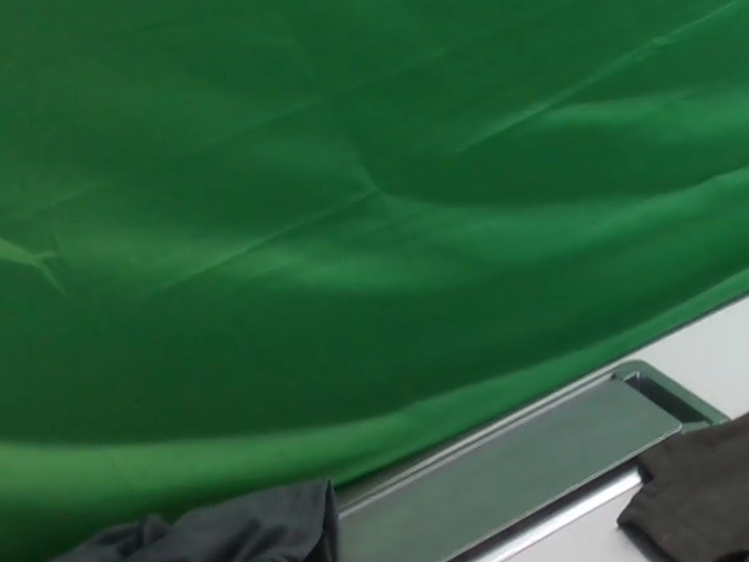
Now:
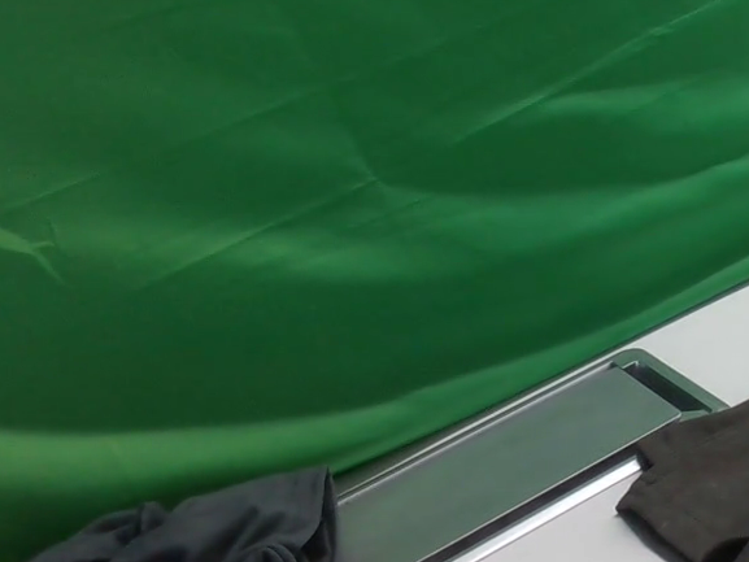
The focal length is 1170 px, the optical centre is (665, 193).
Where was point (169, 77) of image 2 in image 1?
[172, 89]
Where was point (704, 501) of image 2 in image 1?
[705, 514]
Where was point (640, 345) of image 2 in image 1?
[641, 357]
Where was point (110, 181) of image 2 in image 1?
[113, 192]
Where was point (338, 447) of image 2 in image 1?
[339, 458]
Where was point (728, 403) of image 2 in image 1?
[730, 415]
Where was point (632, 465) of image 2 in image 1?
[633, 477]
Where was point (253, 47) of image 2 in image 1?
[256, 59]
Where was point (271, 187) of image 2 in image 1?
[274, 199]
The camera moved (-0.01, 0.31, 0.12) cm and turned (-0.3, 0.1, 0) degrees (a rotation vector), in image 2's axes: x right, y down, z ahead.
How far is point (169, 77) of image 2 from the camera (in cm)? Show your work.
Same point in image 1: (172, 89)
Lens distortion: small
With the camera's turn undone = (172, 89) rotated by (0.3, -0.1, 0) degrees = (169, 83)
Shift in y = 83 - 77 = 6 px, too small to triangulate
Depth by eye: about 59.0 cm
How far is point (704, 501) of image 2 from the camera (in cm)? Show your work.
Same point in image 1: (705, 514)
Lens distortion: small
With the camera's turn undone = (705, 514) rotated by (0.3, -0.1, 0) degrees = (703, 507)
Shift in y = 507 - 501 = 6 px, too small to triangulate
Depth by eye: about 57.5 cm
